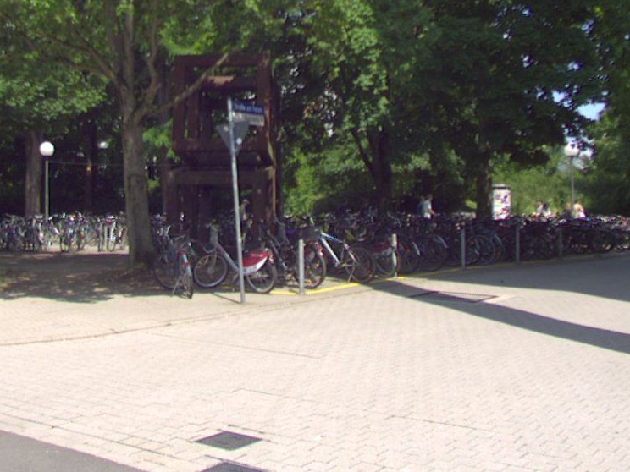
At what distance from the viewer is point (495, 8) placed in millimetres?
18992

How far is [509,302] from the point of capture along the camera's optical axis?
44.9 ft

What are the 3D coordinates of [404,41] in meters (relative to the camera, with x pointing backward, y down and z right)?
(-14.49, -3.19, 1.47)

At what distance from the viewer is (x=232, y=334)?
32.9 ft

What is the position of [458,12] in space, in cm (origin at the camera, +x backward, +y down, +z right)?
(-2042, -514, 332)

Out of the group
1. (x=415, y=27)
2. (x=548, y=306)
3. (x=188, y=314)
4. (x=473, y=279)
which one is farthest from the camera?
(x=473, y=279)

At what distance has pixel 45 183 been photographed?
44.9 m

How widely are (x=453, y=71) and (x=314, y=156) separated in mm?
8873

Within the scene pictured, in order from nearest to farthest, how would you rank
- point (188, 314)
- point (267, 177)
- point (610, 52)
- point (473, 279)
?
point (188, 314) → point (473, 279) → point (267, 177) → point (610, 52)

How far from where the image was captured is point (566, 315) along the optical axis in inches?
482

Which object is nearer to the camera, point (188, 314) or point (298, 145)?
point (188, 314)

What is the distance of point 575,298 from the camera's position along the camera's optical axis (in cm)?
1456

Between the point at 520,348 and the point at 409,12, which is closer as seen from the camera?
the point at 520,348

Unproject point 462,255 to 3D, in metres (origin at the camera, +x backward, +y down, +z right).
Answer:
(-19.38, 0.39, 3.17)

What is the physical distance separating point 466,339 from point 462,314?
219 centimetres

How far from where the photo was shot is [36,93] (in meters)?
21.2

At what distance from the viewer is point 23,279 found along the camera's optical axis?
17685 mm

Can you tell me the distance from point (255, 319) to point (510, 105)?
33.5 ft

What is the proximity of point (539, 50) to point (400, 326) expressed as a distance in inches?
428

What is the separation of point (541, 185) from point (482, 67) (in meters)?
37.4

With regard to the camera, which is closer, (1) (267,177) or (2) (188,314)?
(2) (188,314)

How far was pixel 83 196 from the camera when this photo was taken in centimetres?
4876

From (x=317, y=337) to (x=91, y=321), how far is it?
10.9 ft
